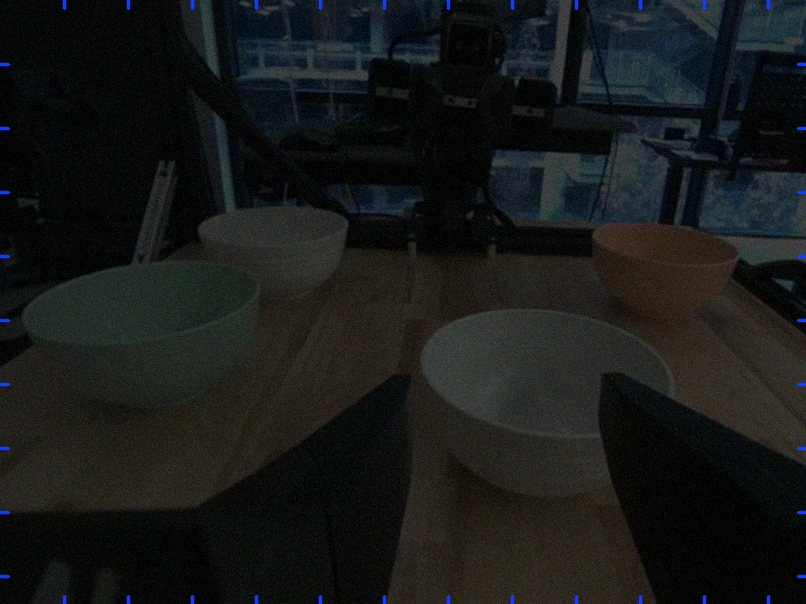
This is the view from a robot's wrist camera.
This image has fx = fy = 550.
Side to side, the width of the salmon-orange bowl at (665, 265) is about 0.13 m.
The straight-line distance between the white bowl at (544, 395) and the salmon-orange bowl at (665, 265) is 0.22 m.
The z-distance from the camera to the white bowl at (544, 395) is 0.39 m.
